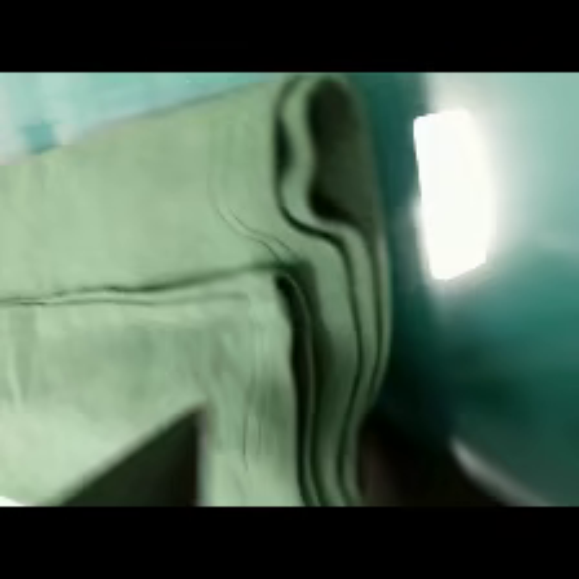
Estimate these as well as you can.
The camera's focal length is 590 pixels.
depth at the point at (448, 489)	13 cm.
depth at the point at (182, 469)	16 cm.
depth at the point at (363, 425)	18 cm.
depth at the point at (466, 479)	14 cm.
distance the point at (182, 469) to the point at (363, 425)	6 cm.
